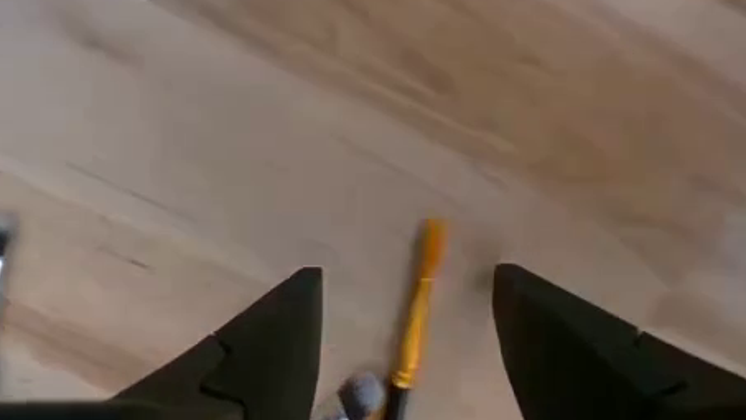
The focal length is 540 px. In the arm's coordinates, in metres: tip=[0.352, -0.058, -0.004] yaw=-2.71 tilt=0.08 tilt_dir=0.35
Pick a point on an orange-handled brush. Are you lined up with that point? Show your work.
Orange-handled brush: pixel (412, 317)
Where the gripper would land: (420, 270)
Offset right in the picture ≈ -0.001 m
Offset up in the picture ≈ -0.011 m
Picture right, in the arm's axes = (cos(yaw), sin(yaw)) = (cos(-2.71), sin(-2.71)) = (-0.908, -0.418)
Picture up, in the arm's axes = (-sin(yaw), cos(yaw)) = (0.418, -0.908)
Move = offset right × picture right + offset up × picture up = -0.001 × (-0.908, -0.418) + (-0.011) × (0.418, -0.908) = (-0.004, 0.010) m
Target = tip + move = (0.352, -0.058) + (-0.004, 0.010) = (0.348, -0.048) m
Distance to move = √((-0.004)² + 0.010²) = 0.011 m
Lined up (within 0.02 m)? 0.011 < 0.02, so yes
